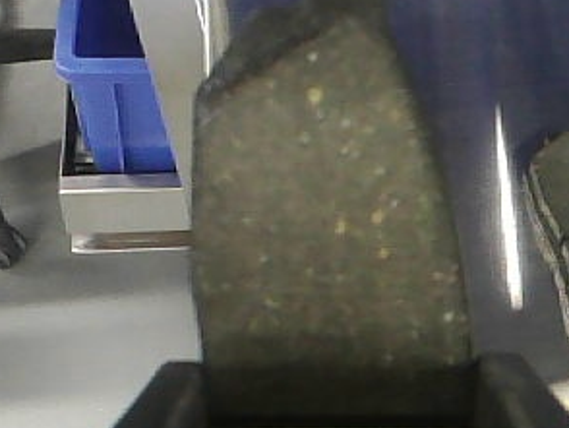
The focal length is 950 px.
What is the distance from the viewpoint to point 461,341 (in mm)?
119

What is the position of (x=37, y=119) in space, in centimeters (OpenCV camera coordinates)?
(-37.3, -14.4, 146.7)

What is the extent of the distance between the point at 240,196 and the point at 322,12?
25 mm

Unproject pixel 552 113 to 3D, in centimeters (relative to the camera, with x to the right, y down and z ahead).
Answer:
(11.2, -4.2, 39.4)

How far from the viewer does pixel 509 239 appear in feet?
1.181

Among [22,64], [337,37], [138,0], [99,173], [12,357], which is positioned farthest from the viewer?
[22,64]

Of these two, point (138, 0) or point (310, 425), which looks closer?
point (310, 425)

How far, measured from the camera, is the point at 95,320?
1.256m

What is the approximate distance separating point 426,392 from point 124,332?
1.154 metres

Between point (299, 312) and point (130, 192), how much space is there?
0.823m

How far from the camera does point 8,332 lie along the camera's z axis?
49.37 inches

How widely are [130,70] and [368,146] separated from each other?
72.7 cm

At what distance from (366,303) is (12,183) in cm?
134.2

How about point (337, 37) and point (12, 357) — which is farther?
point (12, 357)

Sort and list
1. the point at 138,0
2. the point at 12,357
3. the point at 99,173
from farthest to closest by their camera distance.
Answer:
the point at 12,357, the point at 99,173, the point at 138,0

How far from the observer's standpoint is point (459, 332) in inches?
4.67

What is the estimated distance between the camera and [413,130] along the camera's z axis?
118 mm

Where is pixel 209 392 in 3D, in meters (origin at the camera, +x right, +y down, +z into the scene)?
(-0.009, 0.022, 0.120)

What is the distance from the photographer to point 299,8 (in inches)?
4.82

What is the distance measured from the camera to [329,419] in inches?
4.68

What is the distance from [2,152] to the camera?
1.435 meters

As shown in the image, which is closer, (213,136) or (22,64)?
(213,136)
